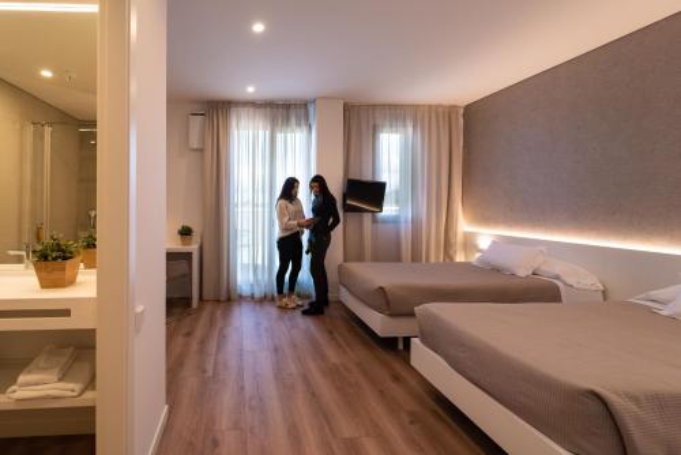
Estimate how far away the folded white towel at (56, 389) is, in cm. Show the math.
Endpoints: (6, 396), (93, 364)
Actual size ≈ 36.7 cm
Size in pixels = sqrt((93 - 6)^2 + (396 - 364)^2) = 93 px
Focal length ≈ 440 px
Depth = focal length * actual size / size in pixels = 440 * 36.7 / 93 = 173.6 cm
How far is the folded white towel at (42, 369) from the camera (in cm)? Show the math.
Endpoints: (16, 384), (75, 349)
Actual size ≈ 28.9 cm
Size in pixels = sqrt((75 - 16)^2 + (384 - 349)^2) = 69 px
Depth = focal length * actual size / size in pixels = 440 * 28.9 / 69 = 184.3 cm
